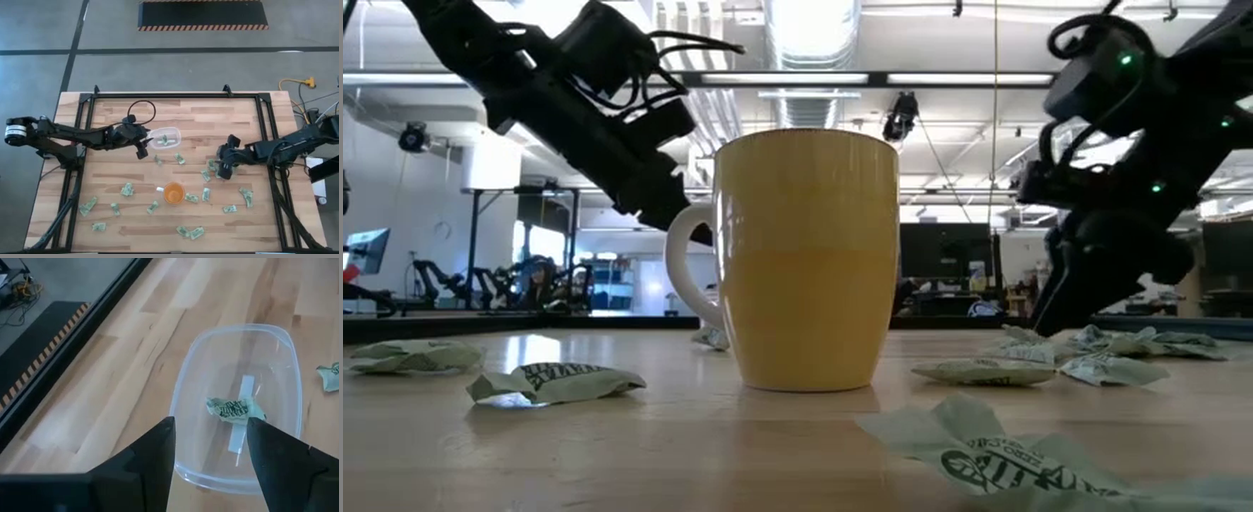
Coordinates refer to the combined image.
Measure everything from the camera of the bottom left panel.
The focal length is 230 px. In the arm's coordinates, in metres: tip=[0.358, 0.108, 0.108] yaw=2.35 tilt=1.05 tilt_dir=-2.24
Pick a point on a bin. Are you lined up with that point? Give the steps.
Bin: pixel (228, 360)
Spot straight below the gripper: (229, 487)
Error right in the image ≈ 0.014 m
Error up in the image ≈ 0.132 m
Image right, in the arm's axes = (cos(yaw), sin(yaw)) = (cos(2.35), sin(2.35)) = (-0.703, 0.711)
Image up, in the arm's axes = (-sin(yaw), cos(yaw)) = (-0.711, -0.703)
Move = error right * image right + error up * image up = 0.014 * (-0.703, 0.711) + 0.132 * (-0.711, -0.703) = (-0.104, -0.083) m
Goal = tip + move = (0.358, 0.108) + (-0.104, -0.083) = (0.254, 0.025) m
Distance to move = sqrt((-0.104)^2 + (-0.083)^2) = 0.133 m
Lined up (within 0.02 m)? 0.133 >= 0.02, so no
